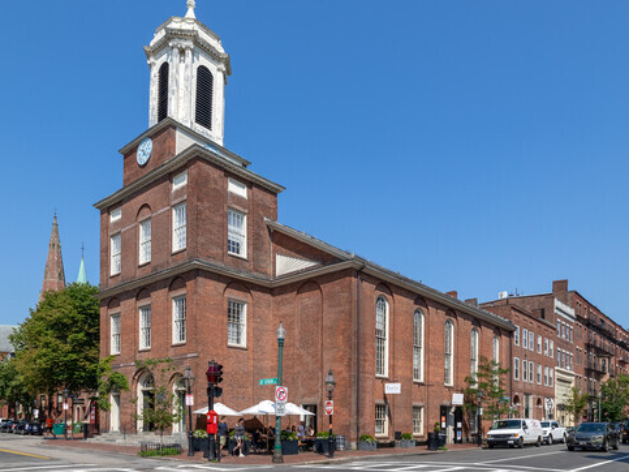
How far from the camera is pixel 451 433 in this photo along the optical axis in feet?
148

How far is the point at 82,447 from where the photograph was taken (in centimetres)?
3488

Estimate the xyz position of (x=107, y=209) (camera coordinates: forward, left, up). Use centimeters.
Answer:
(4414, 1384, 179)

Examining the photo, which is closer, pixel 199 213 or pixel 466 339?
pixel 199 213

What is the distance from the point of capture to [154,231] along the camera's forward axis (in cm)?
3948

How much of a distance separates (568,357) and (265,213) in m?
48.4

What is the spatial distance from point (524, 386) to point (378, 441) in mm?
28572

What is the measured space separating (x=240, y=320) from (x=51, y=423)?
2907cm

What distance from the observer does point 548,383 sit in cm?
6671

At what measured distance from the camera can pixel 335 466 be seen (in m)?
23.8

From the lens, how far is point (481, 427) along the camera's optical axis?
47.1 m

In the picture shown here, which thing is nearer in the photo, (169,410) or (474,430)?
(169,410)

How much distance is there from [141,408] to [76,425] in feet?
70.3

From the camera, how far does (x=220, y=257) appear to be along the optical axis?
37.0 metres

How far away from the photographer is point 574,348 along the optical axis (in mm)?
76670

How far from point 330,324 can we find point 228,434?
8.43 metres

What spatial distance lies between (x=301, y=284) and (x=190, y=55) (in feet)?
53.2

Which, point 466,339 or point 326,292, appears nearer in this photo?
point 326,292

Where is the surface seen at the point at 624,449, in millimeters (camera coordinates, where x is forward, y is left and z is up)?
(35581, -16588, -11393)

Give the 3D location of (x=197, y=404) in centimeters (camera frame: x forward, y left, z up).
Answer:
(3449, 609, -875)

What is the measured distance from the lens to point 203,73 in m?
42.7
